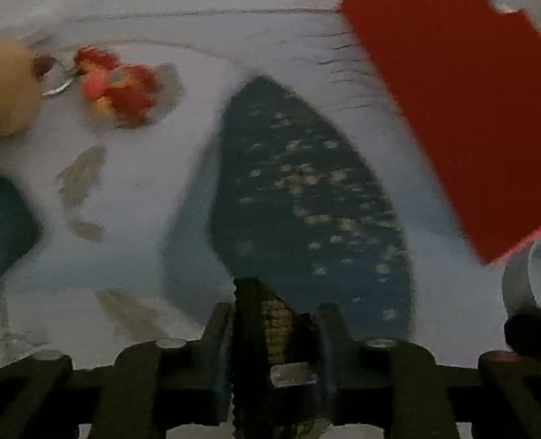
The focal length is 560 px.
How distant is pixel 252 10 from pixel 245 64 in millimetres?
52

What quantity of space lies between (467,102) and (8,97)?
0.759 ft

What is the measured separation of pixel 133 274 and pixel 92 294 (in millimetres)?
20

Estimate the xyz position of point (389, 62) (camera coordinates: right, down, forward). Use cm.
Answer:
(7.5, -9.8, 33.7)

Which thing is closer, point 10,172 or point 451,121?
point 10,172

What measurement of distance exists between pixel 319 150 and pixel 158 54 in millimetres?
105

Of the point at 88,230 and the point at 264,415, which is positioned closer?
the point at 264,415

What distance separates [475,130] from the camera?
0.935 ft

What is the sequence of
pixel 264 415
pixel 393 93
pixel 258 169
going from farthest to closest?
1. pixel 393 93
2. pixel 258 169
3. pixel 264 415

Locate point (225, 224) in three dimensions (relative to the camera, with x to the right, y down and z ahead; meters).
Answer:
(-0.021, 0.002, 0.261)

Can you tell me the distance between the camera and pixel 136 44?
0.298 metres

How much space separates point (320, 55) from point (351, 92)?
32 millimetres

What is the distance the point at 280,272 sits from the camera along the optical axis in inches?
10.14

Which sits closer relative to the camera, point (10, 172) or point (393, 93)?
point (10, 172)

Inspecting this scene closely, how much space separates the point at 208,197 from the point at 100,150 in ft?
0.186

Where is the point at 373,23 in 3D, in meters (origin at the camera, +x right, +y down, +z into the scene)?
(0.067, -0.126, 0.343)

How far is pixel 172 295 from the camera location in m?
0.235

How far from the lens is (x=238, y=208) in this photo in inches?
10.51

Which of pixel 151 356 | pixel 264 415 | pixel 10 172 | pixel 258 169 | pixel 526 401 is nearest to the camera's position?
pixel 526 401

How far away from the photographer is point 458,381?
95mm

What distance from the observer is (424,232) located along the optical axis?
0.298m

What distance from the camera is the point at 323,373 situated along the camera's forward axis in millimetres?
113

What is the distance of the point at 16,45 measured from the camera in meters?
0.227
